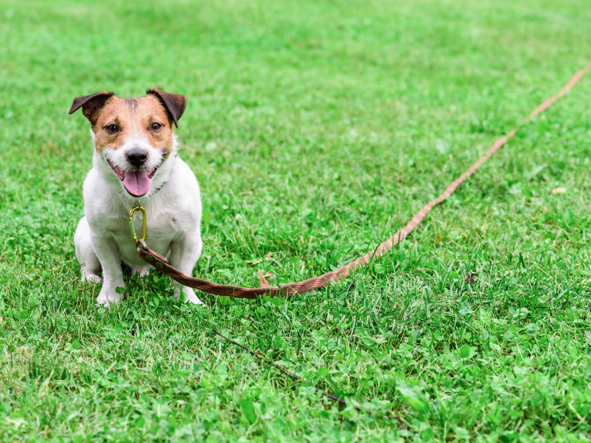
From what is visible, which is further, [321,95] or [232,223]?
[321,95]

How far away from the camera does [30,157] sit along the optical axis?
5.61m

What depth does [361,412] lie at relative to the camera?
2.49m

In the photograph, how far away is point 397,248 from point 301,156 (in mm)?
2206

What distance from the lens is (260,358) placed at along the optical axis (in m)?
2.87

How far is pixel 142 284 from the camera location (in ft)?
11.9

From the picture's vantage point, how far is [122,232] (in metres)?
3.39

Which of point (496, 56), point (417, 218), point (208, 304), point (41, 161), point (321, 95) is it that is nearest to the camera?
point (208, 304)

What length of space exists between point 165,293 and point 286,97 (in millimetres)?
4977

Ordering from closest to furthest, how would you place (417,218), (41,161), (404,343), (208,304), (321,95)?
(404,343) < (208,304) < (417,218) < (41,161) < (321,95)

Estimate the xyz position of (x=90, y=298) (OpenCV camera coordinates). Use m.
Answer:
(-1.30, 0.49, 3.39)

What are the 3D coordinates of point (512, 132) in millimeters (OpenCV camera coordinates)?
(2488, -1023, 6118)

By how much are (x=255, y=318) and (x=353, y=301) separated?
24.2 inches

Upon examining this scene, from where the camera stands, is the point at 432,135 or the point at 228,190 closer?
the point at 228,190

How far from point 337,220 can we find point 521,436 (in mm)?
2479

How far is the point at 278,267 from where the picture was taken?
383 cm

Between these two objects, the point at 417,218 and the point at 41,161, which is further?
the point at 41,161

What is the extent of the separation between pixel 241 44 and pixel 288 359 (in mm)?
9315

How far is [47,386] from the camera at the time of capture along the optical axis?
2.62 meters

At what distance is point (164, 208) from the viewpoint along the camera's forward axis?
3.35m

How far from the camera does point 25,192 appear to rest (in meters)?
4.83

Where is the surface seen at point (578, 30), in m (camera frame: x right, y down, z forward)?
(6.48, -4.39, 12.20)

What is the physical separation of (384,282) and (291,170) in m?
2.22
